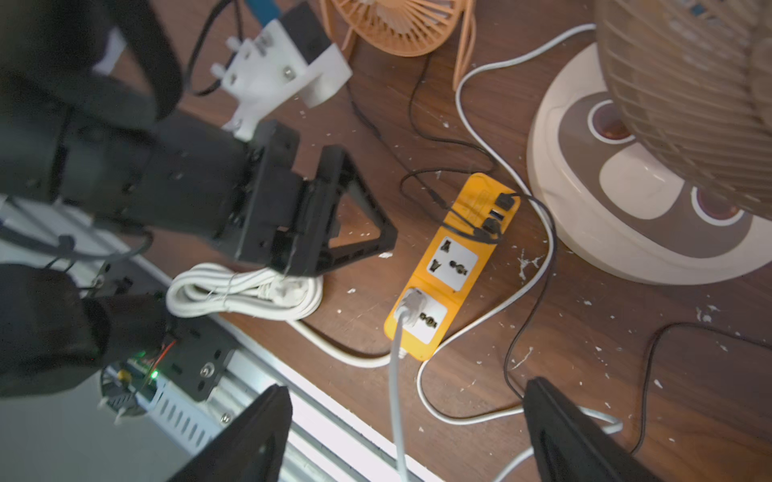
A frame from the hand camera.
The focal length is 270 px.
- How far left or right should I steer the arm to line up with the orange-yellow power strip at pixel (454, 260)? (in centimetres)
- Right 5.0 centimetres
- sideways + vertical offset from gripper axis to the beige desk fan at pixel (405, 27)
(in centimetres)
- Right 0.8 centimetres and up 14.3 centimetres
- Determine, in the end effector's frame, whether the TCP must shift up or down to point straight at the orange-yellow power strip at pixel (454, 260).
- Down
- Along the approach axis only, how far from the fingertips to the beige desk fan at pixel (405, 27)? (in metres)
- ~0.244 metres
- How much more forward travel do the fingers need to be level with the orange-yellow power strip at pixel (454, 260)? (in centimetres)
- ~13.7 centimetres
